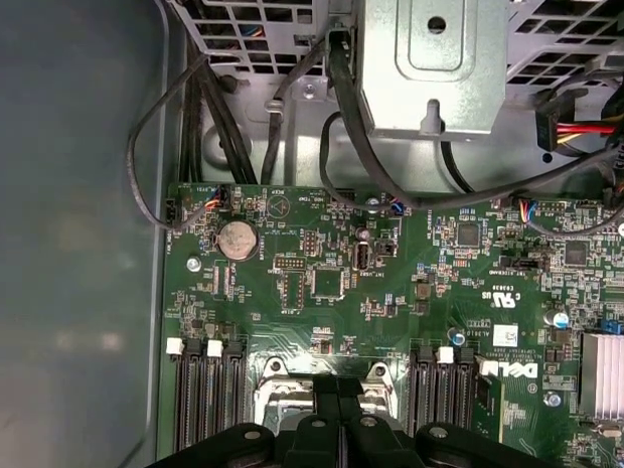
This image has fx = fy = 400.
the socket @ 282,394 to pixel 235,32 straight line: 176 millimetres
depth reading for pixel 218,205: 200 millimetres
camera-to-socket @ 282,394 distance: 203 millimetres
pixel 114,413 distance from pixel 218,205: 105 millimetres
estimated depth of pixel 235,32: 179 millimetres
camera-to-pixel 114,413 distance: 172 millimetres
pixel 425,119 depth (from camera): 134 millimetres
